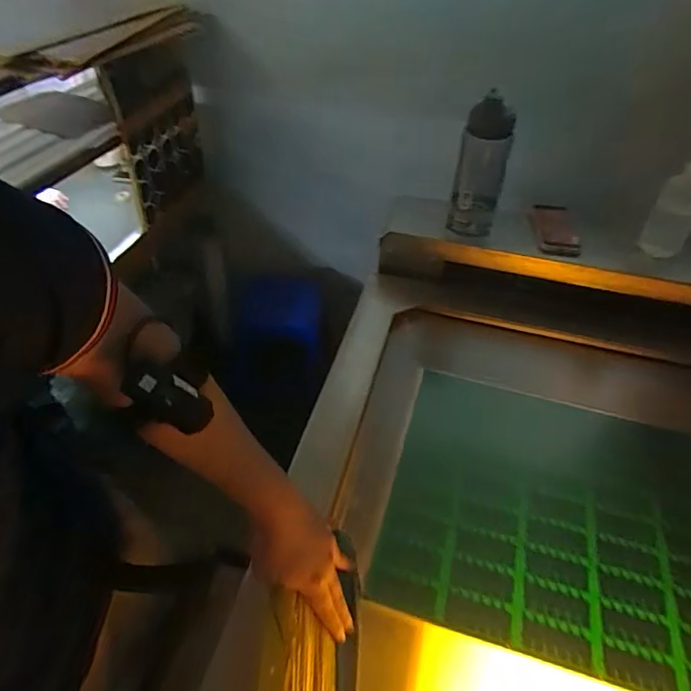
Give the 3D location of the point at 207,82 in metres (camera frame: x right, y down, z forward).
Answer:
(-0.436, -0.828, 1.567)

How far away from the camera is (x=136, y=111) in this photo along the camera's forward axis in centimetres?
145.3

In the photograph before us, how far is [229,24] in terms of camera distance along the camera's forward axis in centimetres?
137.6

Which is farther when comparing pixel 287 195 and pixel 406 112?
pixel 287 195

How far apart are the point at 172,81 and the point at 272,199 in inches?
20.34

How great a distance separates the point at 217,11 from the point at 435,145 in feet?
2.352

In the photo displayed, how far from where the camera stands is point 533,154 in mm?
1449

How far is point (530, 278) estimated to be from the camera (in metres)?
0.982

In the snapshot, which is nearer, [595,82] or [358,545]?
[358,545]

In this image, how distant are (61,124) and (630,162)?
1.600 metres

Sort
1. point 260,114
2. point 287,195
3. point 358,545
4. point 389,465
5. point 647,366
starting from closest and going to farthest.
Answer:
point 358,545 < point 389,465 < point 647,366 < point 260,114 < point 287,195

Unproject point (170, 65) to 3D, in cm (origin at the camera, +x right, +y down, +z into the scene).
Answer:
(-51.7, -82.4, 146.6)

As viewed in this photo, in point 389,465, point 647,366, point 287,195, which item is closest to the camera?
point 389,465

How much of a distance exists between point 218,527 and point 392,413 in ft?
1.010

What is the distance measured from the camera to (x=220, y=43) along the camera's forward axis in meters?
1.434

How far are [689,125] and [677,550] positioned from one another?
1.131 meters

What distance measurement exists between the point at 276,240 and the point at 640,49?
1.257 meters

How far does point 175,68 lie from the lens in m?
1.472

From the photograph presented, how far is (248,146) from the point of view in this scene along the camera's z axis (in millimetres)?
1725

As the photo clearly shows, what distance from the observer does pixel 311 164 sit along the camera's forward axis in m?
1.735

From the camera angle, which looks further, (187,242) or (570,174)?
(187,242)

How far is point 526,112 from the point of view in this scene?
4.441 ft

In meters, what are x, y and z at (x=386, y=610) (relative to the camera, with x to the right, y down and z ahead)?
(0.048, 0.314, 0.605)
